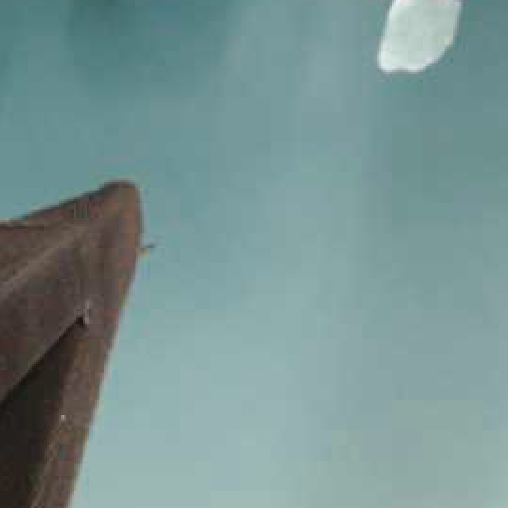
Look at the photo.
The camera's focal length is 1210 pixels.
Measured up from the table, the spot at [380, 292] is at 0.0 in.
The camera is 7.9 in above the table.
